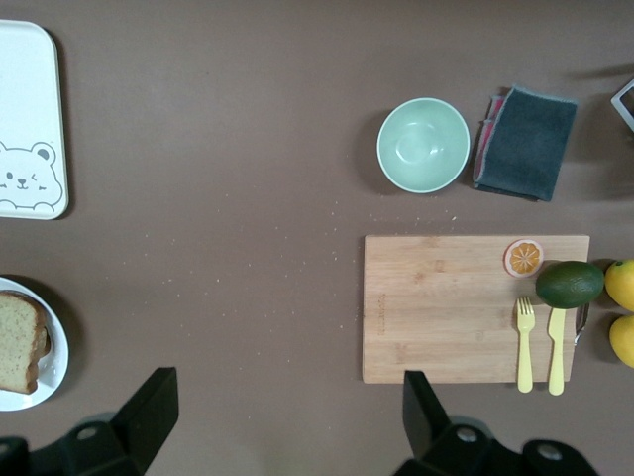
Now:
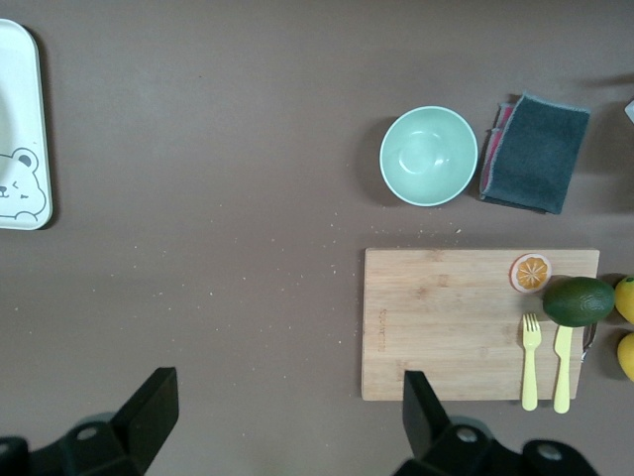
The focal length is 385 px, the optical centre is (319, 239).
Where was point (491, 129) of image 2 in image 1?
[484, 120]
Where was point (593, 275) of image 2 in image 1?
[584, 259]
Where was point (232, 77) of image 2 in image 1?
[237, 74]
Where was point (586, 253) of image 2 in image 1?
[577, 238]
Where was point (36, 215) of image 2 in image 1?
[53, 206]
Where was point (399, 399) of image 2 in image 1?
[399, 384]
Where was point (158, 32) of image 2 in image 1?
[168, 32]
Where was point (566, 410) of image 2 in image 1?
[560, 392]
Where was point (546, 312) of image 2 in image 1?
[539, 296]
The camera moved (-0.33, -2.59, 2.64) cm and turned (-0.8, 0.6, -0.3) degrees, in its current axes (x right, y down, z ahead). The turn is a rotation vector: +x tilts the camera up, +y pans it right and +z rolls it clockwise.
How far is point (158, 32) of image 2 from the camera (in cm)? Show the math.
Match in image 1: (168, 32)
Lens distortion: small
Corrected for the turn = (168, 32) rotated by (0.8, -0.6, 0.3) degrees = (163, 23)
Shift in y = 23 − 32 = -9 px, too small to triangulate
Estimated depth ≈ 48.7 cm
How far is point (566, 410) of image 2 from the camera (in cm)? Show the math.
Match in image 1: (560, 392)
Lens distortion: small
Corrected for the turn = (560, 392) rotated by (0.8, -0.6, 0.3) degrees = (552, 386)
Shift in y = 386 − 410 = -24 px
Pixels from centre = 386 − 239 = 147 px
Depth = (focal length × move down − pixels from centre × move ahead) ÷ shift = (385 × (-2.59) − 147 × 2.64) ÷ (-24) = (-997.15 − 388.08) ÷ (-24) = -1385.23 ÷ (-24) = 57.7 cm
